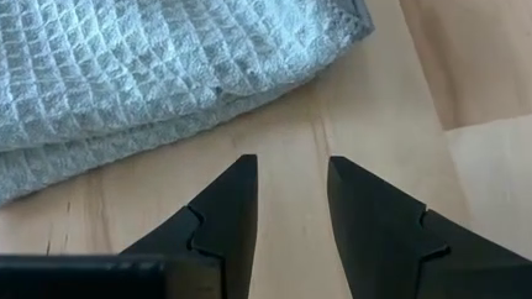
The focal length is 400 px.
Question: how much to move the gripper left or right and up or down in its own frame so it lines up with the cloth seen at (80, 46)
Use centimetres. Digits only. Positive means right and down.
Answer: (-7.1, -3.0)

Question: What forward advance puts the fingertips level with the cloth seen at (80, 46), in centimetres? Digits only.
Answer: 3.9

